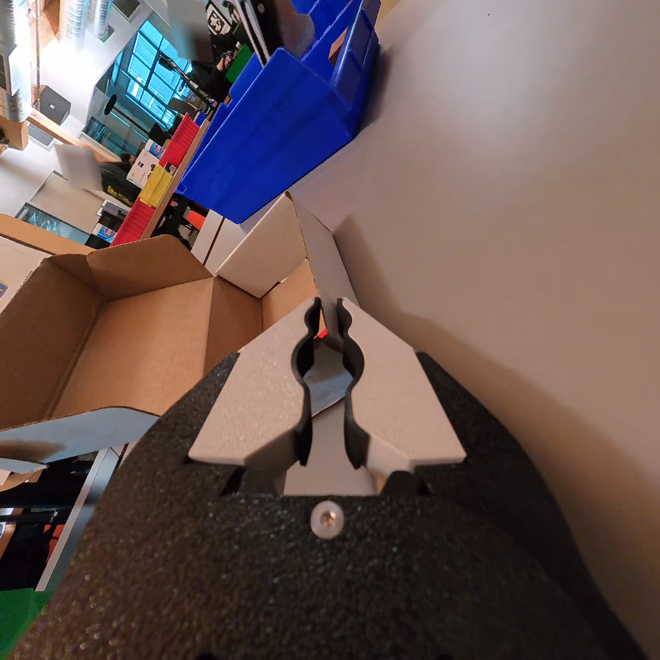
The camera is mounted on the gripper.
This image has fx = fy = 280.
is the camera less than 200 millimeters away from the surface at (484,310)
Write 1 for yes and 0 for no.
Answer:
1
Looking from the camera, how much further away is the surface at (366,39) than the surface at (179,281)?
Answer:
About 56 millimeters.
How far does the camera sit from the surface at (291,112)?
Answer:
About 282 millimeters.
